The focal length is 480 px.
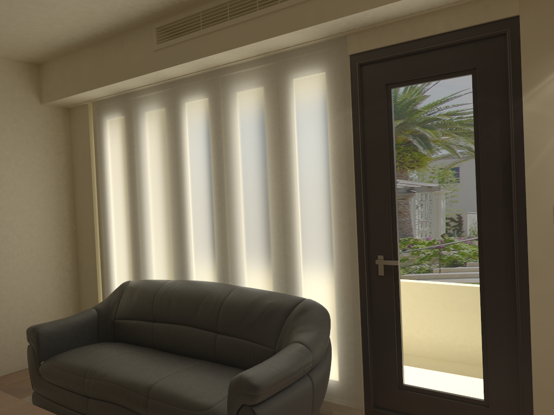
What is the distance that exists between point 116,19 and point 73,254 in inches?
101

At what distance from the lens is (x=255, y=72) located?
359 centimetres

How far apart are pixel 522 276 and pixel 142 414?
2.35 m

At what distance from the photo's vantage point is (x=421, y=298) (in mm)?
3001

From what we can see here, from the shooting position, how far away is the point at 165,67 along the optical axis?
12.3 ft

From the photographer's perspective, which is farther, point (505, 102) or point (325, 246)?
point (325, 246)

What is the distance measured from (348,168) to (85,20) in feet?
7.80

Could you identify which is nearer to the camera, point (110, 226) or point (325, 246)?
point (325, 246)

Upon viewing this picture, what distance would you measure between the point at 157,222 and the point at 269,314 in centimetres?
165

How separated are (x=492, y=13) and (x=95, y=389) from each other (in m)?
3.32

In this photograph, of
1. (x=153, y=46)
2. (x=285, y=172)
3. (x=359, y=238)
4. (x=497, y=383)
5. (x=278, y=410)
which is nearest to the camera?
(x=278, y=410)

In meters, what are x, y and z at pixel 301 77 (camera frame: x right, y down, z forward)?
(0.17, -0.92, 3.36)

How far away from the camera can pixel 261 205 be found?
142 inches

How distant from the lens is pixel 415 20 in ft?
9.42

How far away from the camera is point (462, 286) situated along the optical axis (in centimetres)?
285

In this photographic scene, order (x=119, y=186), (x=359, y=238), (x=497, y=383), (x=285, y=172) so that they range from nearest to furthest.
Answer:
(x=497, y=383), (x=359, y=238), (x=285, y=172), (x=119, y=186)

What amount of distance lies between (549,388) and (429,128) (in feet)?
5.20

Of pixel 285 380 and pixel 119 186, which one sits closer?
pixel 285 380

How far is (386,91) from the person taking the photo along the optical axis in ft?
10.00

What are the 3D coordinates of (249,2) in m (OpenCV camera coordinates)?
(-0.19, -1.45, 3.39)

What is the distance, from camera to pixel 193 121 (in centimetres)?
399

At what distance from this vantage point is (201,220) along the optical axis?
3.99 meters

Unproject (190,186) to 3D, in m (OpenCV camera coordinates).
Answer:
(-0.73, -0.18, 4.05)
